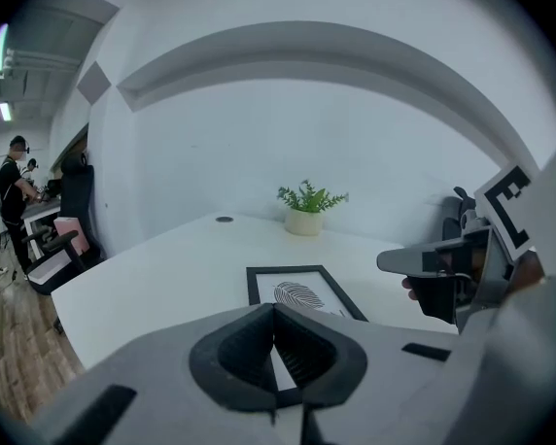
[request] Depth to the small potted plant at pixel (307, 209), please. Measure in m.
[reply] 0.478 m
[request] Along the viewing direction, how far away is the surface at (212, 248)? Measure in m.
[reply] 0.325 m
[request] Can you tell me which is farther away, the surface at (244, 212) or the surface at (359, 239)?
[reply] the surface at (244, 212)
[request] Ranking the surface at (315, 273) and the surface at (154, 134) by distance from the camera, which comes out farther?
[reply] the surface at (154, 134)
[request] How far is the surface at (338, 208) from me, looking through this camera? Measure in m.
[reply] 0.548 m
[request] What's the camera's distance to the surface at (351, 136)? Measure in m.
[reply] 0.471 m
